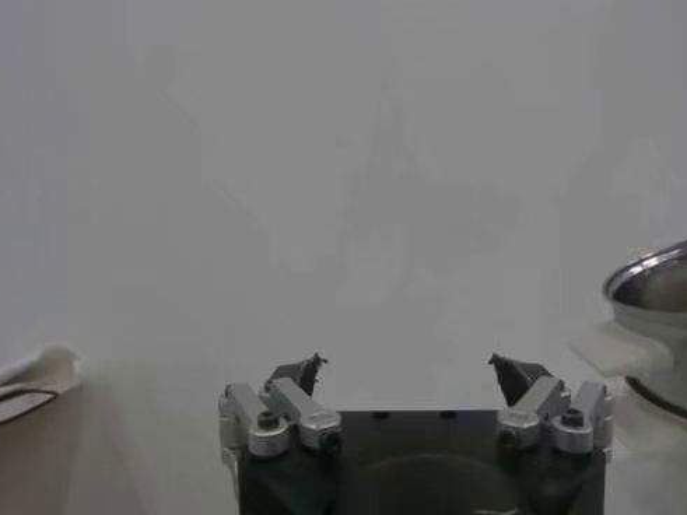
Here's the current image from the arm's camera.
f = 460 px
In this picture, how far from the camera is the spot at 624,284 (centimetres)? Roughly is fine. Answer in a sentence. From where the picture was taken, the spot at 624,284 is about 39 cm away.
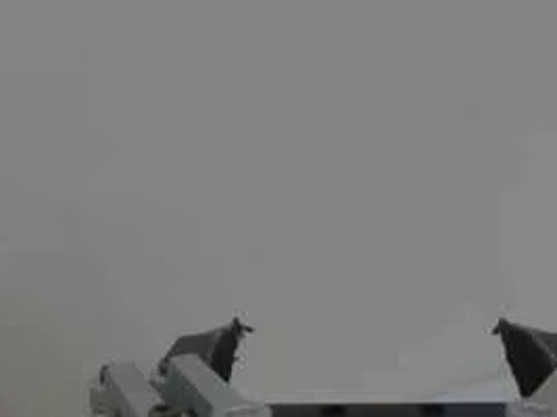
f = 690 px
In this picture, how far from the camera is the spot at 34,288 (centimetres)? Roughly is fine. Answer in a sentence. From where the picture was taken, the spot at 34,288 is about 68 cm away.
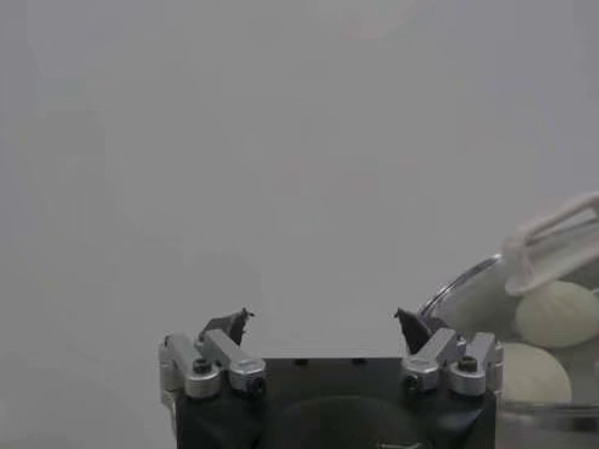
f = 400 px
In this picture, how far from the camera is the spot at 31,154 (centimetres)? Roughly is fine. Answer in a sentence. From where the picture was taken, the spot at 31,154 is about 57 cm away.
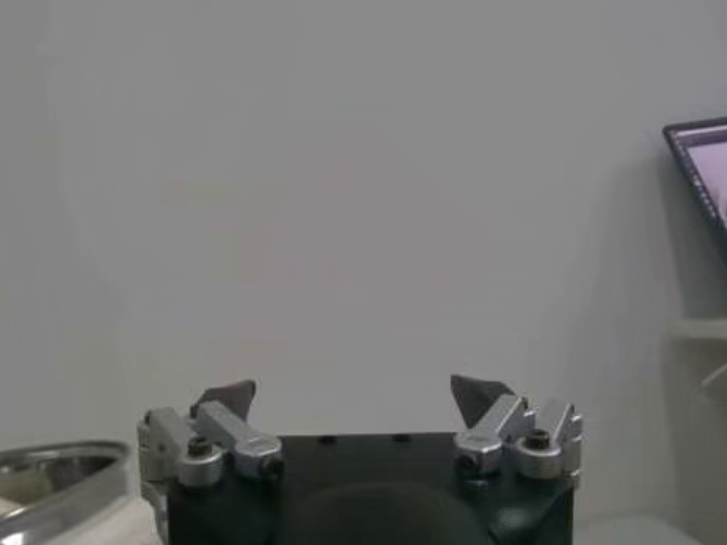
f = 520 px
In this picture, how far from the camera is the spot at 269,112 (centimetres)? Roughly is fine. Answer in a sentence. From where the picture was taken, the spot at 269,112 is about 64 cm away.
